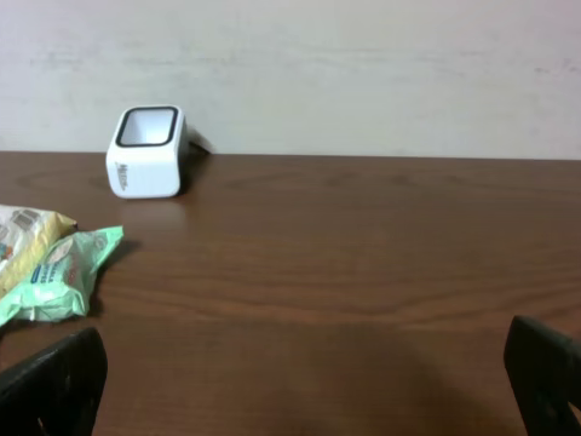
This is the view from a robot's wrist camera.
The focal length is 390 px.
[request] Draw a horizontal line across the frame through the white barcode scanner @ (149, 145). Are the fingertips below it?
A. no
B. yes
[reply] B.
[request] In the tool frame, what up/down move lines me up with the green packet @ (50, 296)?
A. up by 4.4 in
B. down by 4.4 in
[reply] B.
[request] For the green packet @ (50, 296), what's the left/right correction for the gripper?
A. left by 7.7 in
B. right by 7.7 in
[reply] A.
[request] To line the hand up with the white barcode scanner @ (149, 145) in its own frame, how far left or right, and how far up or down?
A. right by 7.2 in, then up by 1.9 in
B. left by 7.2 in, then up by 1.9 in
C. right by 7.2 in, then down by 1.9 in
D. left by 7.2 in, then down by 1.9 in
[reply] D.
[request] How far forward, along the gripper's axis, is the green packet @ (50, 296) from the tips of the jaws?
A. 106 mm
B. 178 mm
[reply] B.
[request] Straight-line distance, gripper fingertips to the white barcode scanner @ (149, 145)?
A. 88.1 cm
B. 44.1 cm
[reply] B.
